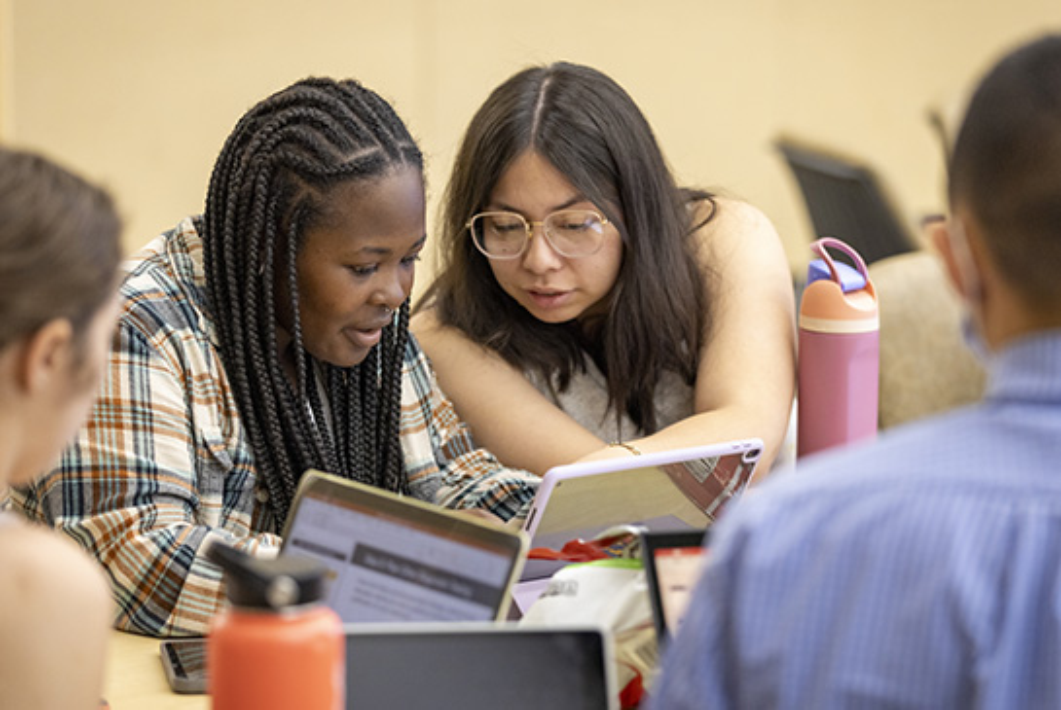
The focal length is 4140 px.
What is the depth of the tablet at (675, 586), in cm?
346.6
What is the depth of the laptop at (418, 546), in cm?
346.6
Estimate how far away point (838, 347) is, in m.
3.936
